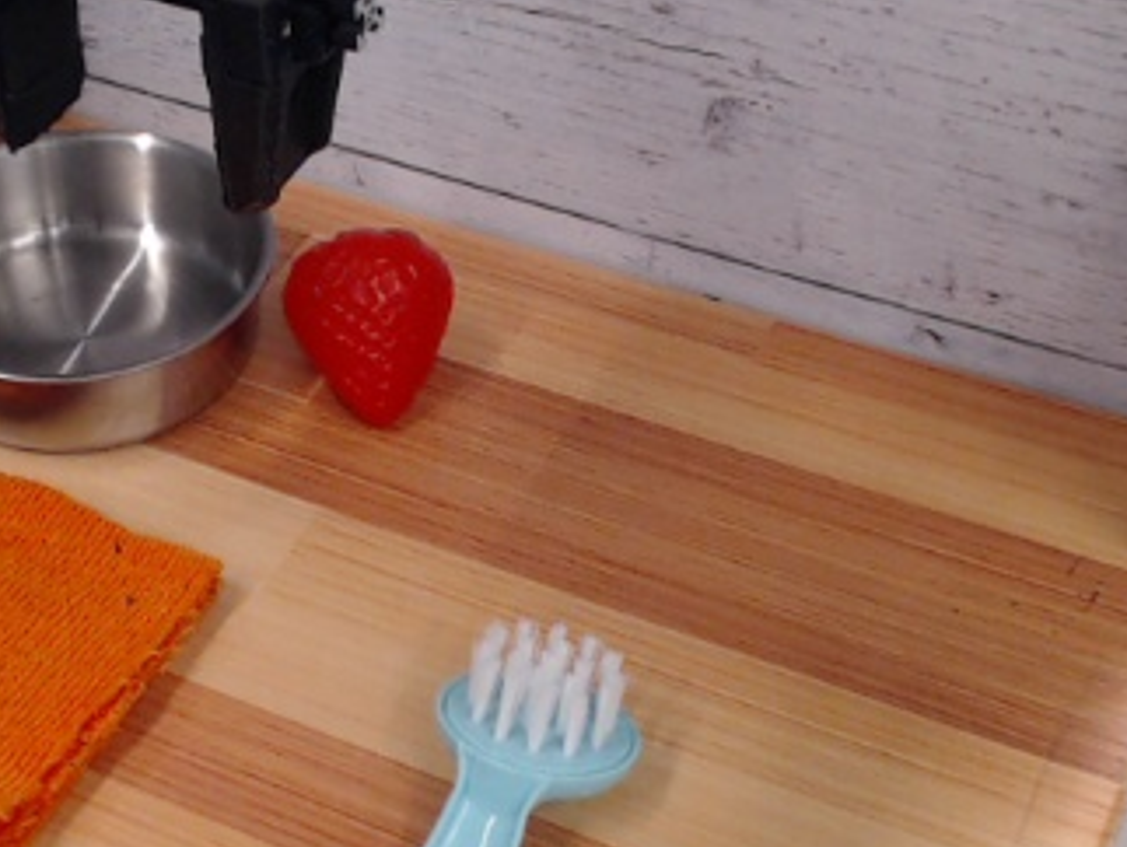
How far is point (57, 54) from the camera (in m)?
0.42
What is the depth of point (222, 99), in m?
0.38
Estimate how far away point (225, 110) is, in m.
0.38
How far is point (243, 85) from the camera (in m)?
0.37
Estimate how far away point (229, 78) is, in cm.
37.5
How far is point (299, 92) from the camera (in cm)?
39.8
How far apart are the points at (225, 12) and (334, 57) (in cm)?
3.3
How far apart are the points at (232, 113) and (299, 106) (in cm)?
2.3
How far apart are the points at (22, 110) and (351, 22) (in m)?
0.08
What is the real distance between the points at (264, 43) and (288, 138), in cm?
3.7
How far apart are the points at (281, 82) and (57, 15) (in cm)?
7.0
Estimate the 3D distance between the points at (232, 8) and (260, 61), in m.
0.01
